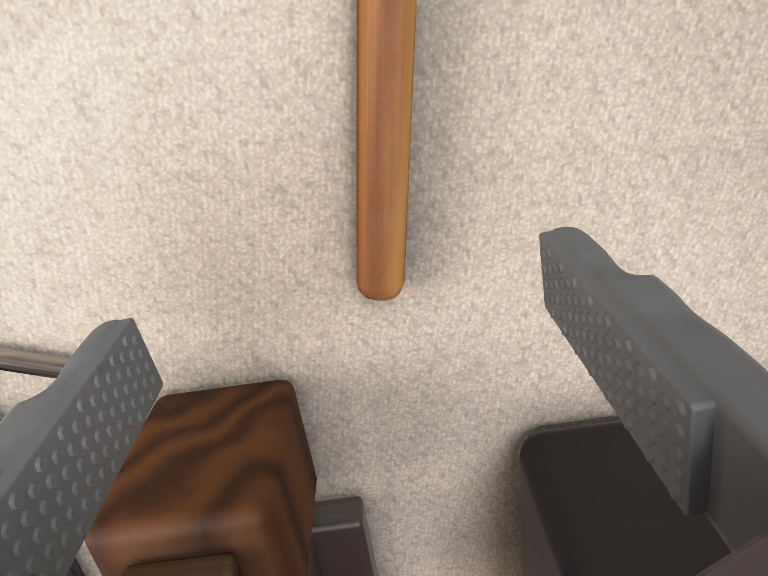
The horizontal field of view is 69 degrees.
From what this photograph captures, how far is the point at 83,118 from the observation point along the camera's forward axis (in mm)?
314

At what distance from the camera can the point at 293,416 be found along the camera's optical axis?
37.0cm

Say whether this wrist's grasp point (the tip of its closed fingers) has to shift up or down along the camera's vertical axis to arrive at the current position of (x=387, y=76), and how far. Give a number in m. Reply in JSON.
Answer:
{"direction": "up", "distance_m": 0.113}

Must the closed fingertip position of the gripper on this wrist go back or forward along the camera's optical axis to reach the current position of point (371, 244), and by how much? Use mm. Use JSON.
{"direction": "forward", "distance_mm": 175}

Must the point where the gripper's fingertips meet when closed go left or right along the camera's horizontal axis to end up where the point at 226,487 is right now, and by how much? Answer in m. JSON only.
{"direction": "left", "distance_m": 0.073}

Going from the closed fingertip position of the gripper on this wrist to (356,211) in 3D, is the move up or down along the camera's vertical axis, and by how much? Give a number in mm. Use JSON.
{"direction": "up", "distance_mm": 51}

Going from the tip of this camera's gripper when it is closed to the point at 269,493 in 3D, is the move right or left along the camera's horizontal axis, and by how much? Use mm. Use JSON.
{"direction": "left", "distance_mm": 50}

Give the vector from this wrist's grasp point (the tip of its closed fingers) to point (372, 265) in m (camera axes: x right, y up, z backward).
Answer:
(0.004, 0.020, -0.181)

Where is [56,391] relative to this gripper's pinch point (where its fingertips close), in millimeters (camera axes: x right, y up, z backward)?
(-56, -15, 31)

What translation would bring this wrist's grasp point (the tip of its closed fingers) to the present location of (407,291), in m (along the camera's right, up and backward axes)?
(0.026, 0.004, -0.221)

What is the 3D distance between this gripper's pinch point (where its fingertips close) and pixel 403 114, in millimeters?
177

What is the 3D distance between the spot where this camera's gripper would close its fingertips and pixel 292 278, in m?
0.220

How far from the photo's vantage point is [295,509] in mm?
339

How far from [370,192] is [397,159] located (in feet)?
0.077

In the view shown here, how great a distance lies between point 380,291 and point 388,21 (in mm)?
146

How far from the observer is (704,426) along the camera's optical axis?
7.8cm

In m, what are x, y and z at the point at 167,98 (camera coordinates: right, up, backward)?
(-0.121, 0.106, -0.311)

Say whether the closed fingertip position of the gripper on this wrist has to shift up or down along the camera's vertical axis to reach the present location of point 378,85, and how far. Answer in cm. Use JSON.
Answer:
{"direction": "up", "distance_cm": 11.0}

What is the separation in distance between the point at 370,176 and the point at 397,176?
15 millimetres

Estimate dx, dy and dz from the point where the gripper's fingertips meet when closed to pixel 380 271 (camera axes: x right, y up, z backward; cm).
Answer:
(0.9, 1.6, -18.2)
